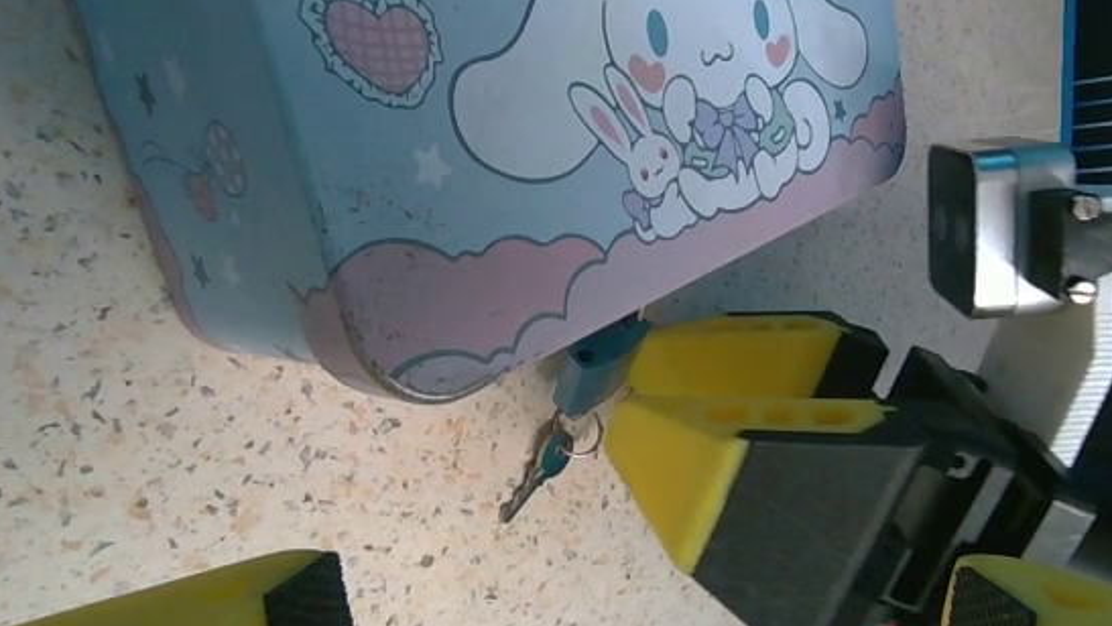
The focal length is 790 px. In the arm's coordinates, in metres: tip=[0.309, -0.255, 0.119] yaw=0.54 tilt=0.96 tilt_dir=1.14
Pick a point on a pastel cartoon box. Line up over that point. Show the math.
Pastel cartoon box: pixel (456, 82)
Where the gripper would land: (251, 469)
Gap right in the picture: about -0.004 m
Gap up in the picture: about 0.065 m
Picture right, in the arm's axes = (cos(yaw), sin(yaw)) = (cos(0.54), sin(0.54)) = (0.858, 0.514)
Picture up, in the arm's axes = (-sin(yaw), cos(yaw)) = (-0.514, 0.858)
Move = gap right * picture right + gap up * picture up = -0.004 * (0.858, 0.514) + 0.065 * (-0.514, 0.858) = (-0.037, 0.054) m
Goal = tip + move = (0.309, -0.255) + (-0.037, 0.054) = (0.272, -0.201) m
Distance to move = sqrt((-0.037)^2 + 0.054^2) = 0.065 m
Lined up before moving (within 0.02 m)? 0.065 >= 0.02, so no
